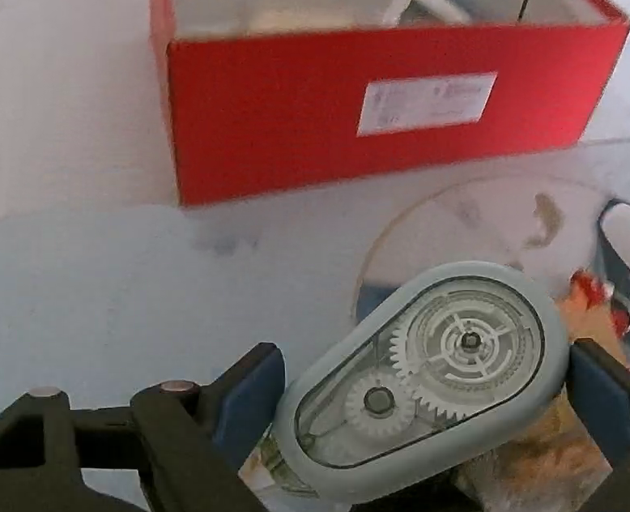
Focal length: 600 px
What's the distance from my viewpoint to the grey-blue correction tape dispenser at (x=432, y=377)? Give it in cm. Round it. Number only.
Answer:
14
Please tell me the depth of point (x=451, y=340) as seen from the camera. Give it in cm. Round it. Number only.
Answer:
15
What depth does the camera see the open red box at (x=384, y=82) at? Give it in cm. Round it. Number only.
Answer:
30
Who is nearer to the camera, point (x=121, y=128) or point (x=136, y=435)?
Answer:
point (x=136, y=435)
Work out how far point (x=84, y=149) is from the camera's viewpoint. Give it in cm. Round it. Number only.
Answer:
37
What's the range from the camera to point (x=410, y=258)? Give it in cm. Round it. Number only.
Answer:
33
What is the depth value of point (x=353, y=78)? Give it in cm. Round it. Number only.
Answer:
30
